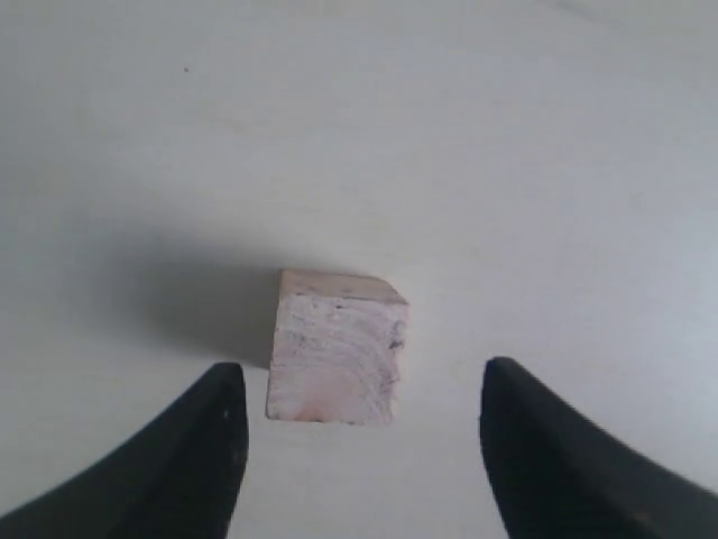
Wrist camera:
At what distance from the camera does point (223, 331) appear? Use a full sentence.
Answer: Point (223, 331) sits 201 mm from the camera.
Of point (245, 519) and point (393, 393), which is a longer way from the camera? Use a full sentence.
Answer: Of point (245, 519) and point (393, 393), the one farther from the camera is point (245, 519).
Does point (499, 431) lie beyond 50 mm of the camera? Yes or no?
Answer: yes
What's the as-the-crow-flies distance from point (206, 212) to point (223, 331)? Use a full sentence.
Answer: Point (223, 331) lies at a distance from point (206, 212) of about 43 mm.
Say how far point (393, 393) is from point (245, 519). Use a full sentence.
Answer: Measured in 3D, the distance from point (393, 393) to point (245, 519) is 91 mm.
